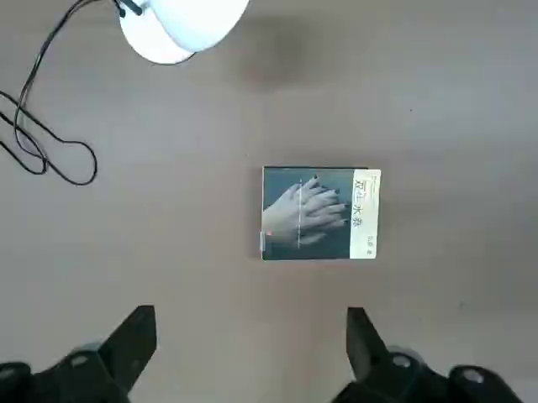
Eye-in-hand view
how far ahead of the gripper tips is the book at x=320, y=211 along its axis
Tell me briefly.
Close to 42.7 cm.
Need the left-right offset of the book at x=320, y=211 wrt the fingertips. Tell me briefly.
9.0 cm right to line up with the book at x=320, y=211.
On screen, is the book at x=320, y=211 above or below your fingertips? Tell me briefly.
The book at x=320, y=211 appears above the fingertips in the image.
